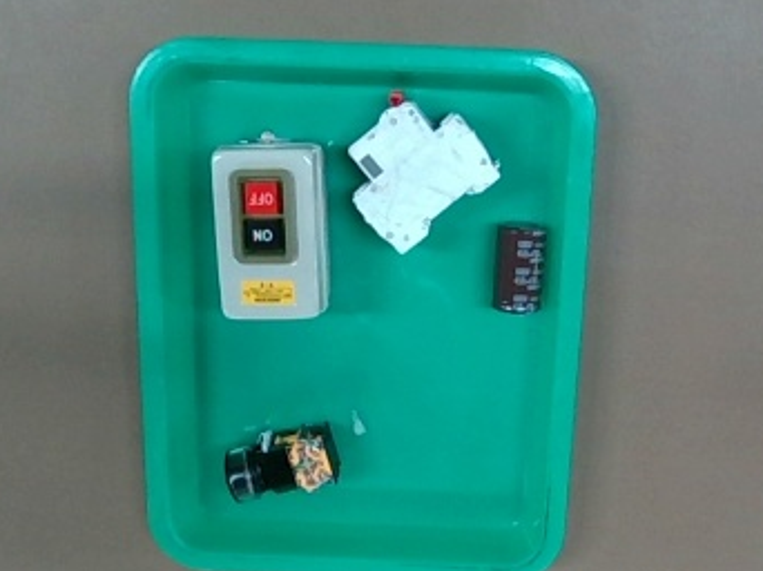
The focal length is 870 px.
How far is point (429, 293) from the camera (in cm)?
53.6
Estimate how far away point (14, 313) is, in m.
0.542
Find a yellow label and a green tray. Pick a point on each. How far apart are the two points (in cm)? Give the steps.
Yellow label: pixel (268, 295), depth ~ 48.7 cm
Green tray: pixel (462, 391), depth ~ 55.1 cm
Gap across the image ~ 12.7 cm
Depth gap = 55.1 - 48.7 = 6.4 cm
Total distance = sqrt(gap across the image**2 + depth gap**2) = sqrt(12.7**2 + 6.4**2) = 14.2 cm
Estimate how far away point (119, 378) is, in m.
0.552
